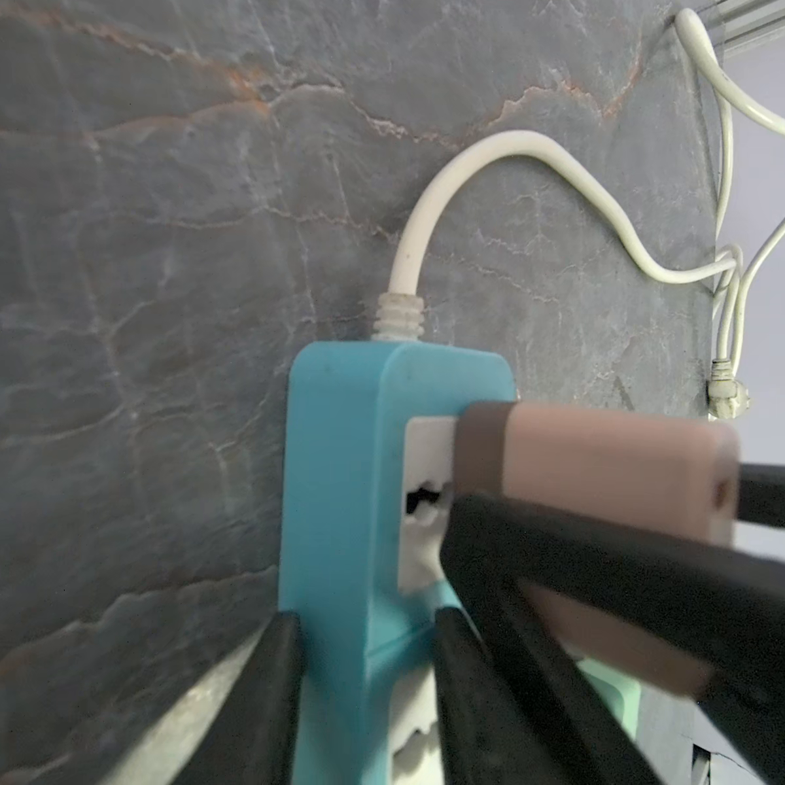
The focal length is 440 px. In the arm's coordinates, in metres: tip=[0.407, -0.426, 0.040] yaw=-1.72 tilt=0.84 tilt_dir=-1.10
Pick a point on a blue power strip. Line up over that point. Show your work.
Blue power strip: at (361, 385)
Going straight down, the gripper lands at: (355, 641)
Error right in the image ≈ -0.004 m
Error up in the image ≈ 0.051 m
Image right, in the arm's axes = (cos(yaw), sin(yaw)) = (cos(-1.72), sin(-1.72)) = (-0.149, -0.989)
Image up, in the arm's axes = (-sin(yaw), cos(yaw)) = (0.989, -0.149)
Move = error right × image right + error up × image up = -0.004 × (-0.149, -0.989) + 0.051 × (0.989, -0.149) = (0.051, -0.004) m
New position = tip + move = (0.407, -0.426) + (0.051, -0.004) = (0.458, -0.430) m
Distance to move = √(0.051² + (-0.004)²) = 0.051 m
Lined up before the move (within 0.02 m)? 0.051 ≥ 0.02, so no
